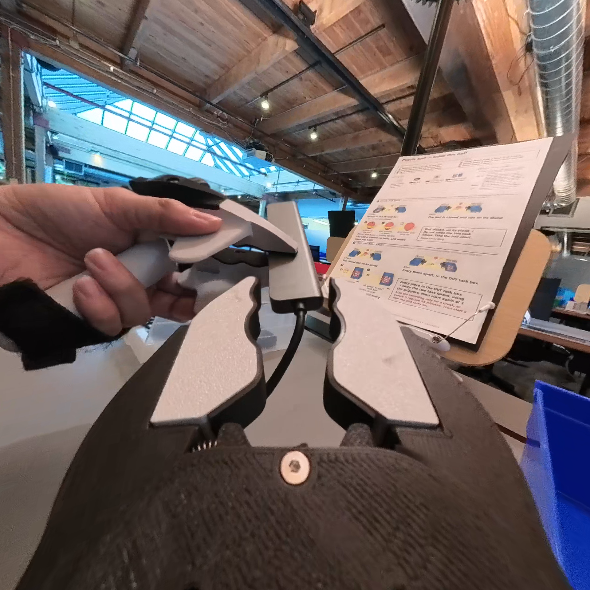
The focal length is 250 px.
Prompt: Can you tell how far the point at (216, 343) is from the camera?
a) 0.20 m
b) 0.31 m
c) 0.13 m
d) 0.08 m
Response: d

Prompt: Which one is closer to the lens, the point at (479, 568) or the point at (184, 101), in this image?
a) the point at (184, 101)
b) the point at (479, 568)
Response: b

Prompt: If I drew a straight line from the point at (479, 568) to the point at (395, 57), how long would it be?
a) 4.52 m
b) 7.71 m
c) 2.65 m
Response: a

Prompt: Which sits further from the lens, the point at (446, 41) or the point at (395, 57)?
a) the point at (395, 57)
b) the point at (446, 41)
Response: a

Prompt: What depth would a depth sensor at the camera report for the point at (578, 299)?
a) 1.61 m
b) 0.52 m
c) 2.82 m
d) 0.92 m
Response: c

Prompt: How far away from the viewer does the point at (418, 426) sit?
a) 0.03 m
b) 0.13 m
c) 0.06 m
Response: c

